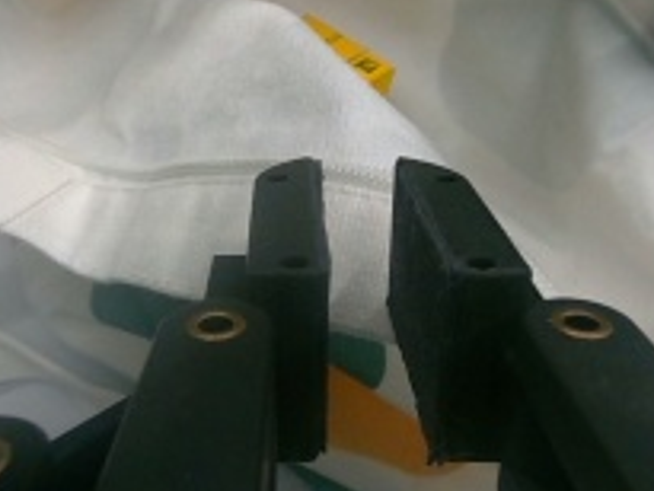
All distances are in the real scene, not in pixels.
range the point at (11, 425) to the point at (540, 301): 5.9 cm
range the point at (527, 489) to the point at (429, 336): 2.2 cm
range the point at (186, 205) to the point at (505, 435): 9.8 cm
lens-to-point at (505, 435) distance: 8.6 cm
